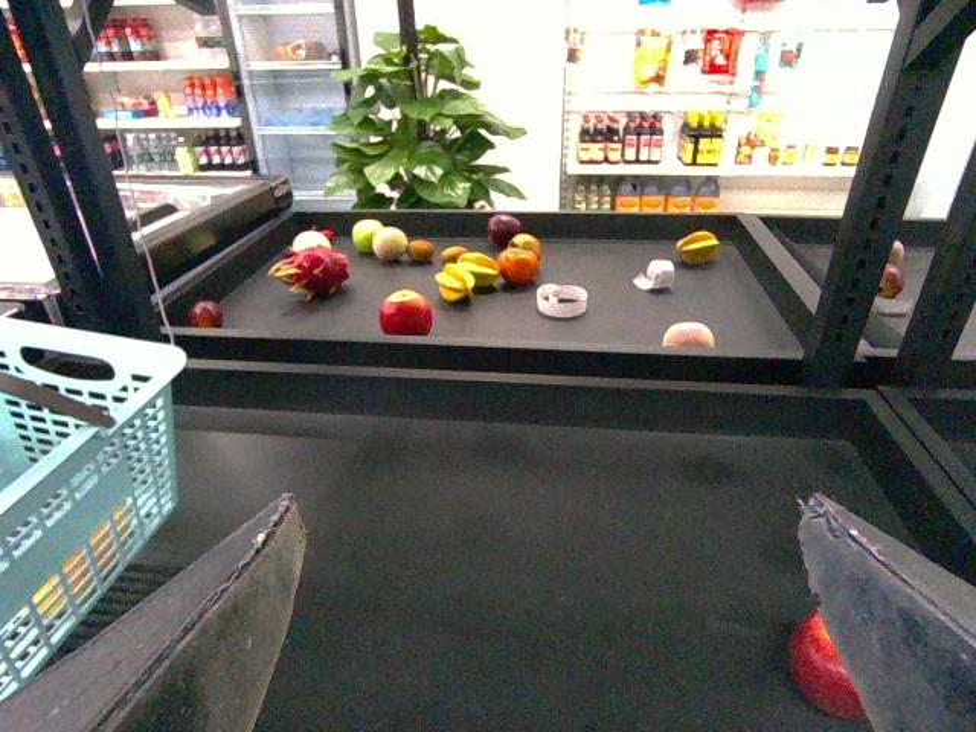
Does the red fruit at [316, 270] stretch wider than 6 cm? True or false?
True.
What distance is there between the basket at [86, 491] and the red apple at [404, 311], in centimetres? No need to be exact.
62 cm.
Depth of the basket from the viewer, in centimetres? No need to be exact.
49 cm.
Seen from the camera, which is farther off, the red fruit at [316, 270] or the red apple at [404, 311]?
The red fruit.
